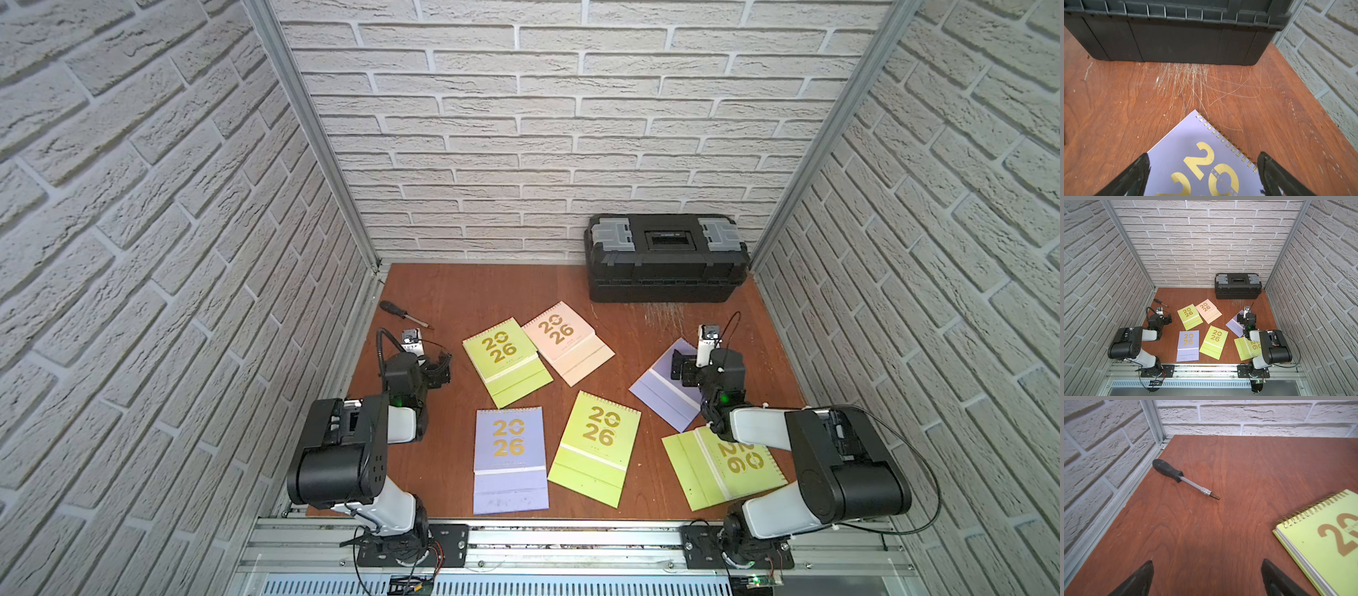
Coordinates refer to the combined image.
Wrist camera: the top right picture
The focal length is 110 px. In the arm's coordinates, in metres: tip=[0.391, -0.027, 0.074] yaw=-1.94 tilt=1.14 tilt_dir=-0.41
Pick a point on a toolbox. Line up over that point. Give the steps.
Toolbox: at (1171, 37)
Going straight down, the gripper lands at: (1201, 168)
Offset right in the picture: about -0.065 m
Offset up in the picture: about 0.188 m
Picture right, in the arm's axes = (cos(yaw), sin(yaw)) = (cos(-1.94), sin(-1.94)) = (-0.361, -0.933)
Picture up, in the arm's axes = (-sin(yaw), cos(yaw)) = (0.933, -0.361)
Move = offset right * picture right + offset up * picture up = -0.065 * (-0.361, -0.933) + 0.188 * (0.933, -0.361) = (0.199, -0.007) m
Target = tip + move = (0.391, -0.027) + (0.199, -0.007) = (0.590, -0.034) m
Length of the move = sqrt(0.199^2 + (-0.007)^2) = 0.199 m
Already lined up (within 0.02 m)? 0.199 >= 0.02, so no
